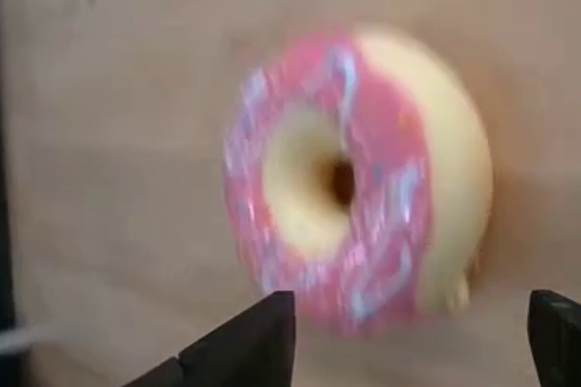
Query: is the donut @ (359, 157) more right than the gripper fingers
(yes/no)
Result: No.
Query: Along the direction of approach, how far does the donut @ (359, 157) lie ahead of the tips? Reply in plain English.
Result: Along where the gripper points, the separation between its tips and the donut @ (359, 157) is 2.9 cm.
